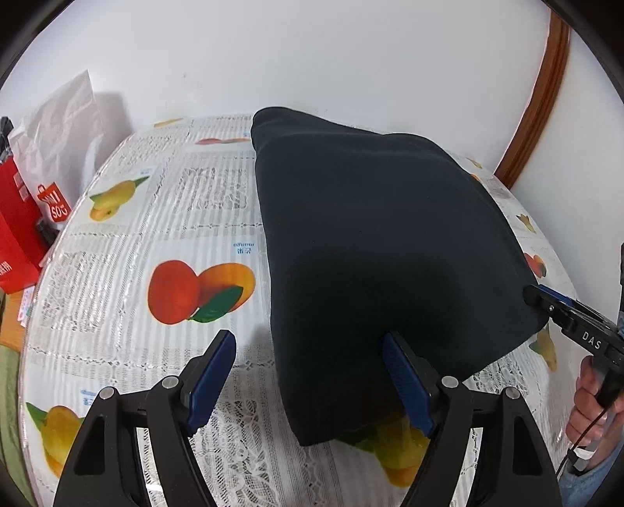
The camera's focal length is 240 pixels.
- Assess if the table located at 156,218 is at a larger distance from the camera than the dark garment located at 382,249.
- Yes.
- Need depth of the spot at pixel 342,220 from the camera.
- Roughly 14.1 cm.
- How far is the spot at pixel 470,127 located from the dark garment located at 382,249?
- Roughly 61.1 cm.
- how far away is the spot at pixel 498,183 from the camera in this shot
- Roughly 46.7 cm.
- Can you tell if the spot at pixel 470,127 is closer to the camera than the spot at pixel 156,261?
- No.
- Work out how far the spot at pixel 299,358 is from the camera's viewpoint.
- Roughly 10.4 cm.
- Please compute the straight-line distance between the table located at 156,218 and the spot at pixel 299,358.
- Roughly 18.8 cm.
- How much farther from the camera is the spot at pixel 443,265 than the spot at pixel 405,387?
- Roughly 5.6 cm.
